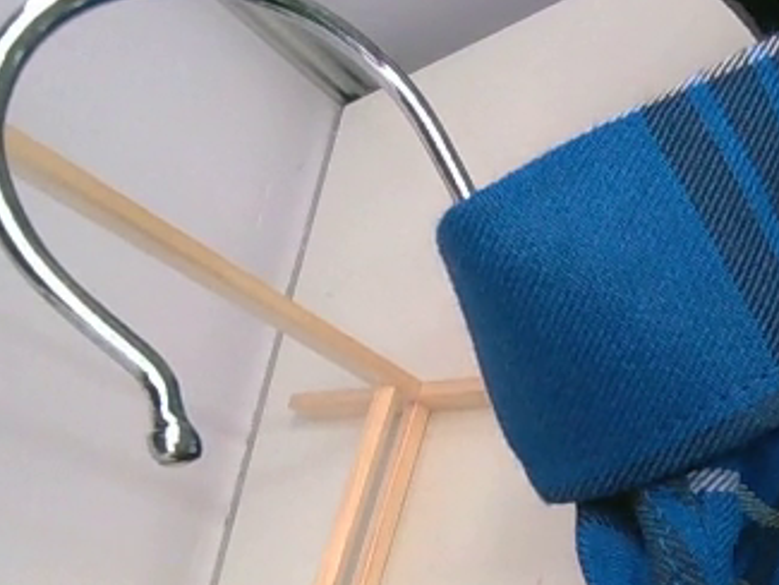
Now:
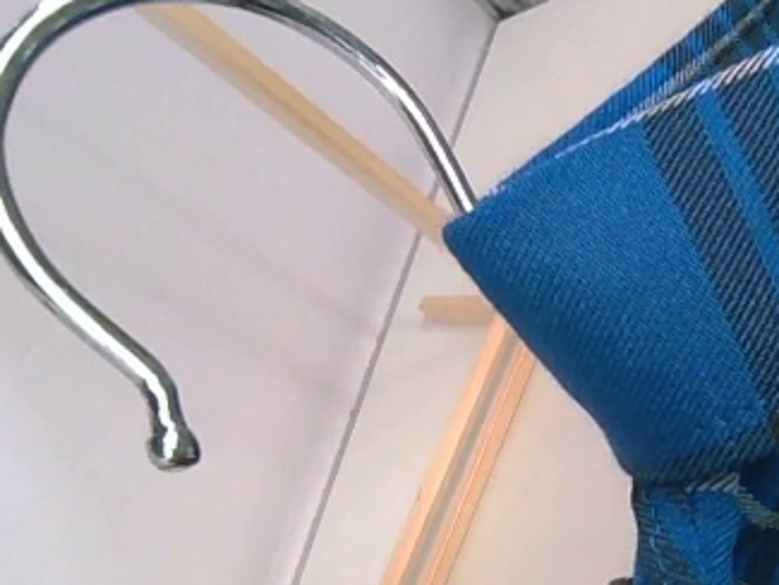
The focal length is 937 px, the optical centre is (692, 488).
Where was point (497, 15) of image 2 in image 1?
[342, 100]
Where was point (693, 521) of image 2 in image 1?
moved
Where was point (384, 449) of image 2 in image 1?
[267, 555]
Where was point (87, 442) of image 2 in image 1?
out of view
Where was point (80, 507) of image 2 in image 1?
out of view
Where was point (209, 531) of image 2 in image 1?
out of view
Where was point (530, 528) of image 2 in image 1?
out of view
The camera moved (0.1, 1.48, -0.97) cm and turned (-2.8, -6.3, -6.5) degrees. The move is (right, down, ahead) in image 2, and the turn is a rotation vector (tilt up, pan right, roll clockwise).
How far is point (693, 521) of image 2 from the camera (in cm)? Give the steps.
Same point in image 1: it moved, so can't triangulate
Depth by eye ≈ 11.6 cm
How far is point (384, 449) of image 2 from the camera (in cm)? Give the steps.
Same point in image 1: (267, 555)
Lens distortion: small
With the camera's turn undone = (267, 555) rotated by (2.8, 6.3, 6.5) degrees = (384, 467)
Disparity in y = 467 - 449 = 18 px
Pixels from centre = 467 - 488 = -21 px
Depth = (focal length * move down - pixels from centre * move ahead) / disparity = (937 * 1.48 - (-21) * (-0.97)) / 18 = (1386.76 - 20.37) / 18 = 1366.39 / 18 = 75.9 cm
